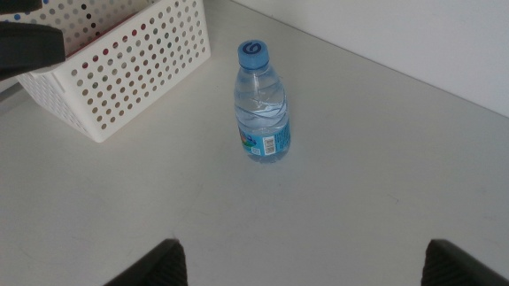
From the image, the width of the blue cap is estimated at 3.1 centimetres.
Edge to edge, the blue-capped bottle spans 5.9 centimetres.
